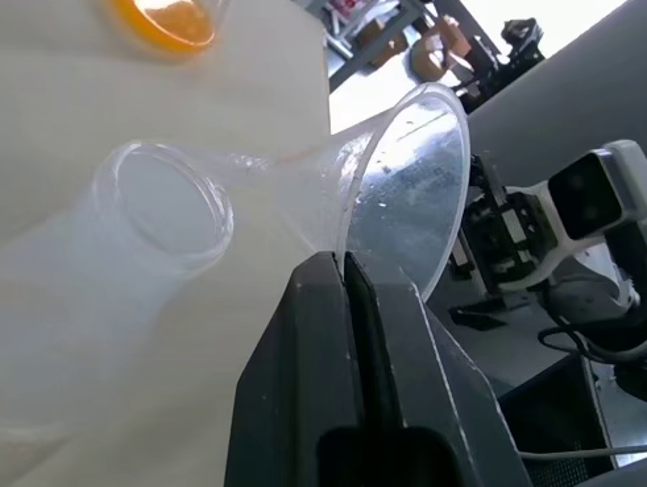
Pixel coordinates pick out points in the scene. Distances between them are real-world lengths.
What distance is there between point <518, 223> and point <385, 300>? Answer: 25.2 centimeters
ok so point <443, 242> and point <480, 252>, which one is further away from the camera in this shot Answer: Point <480, 252>
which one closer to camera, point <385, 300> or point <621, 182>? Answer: Point <385, 300>
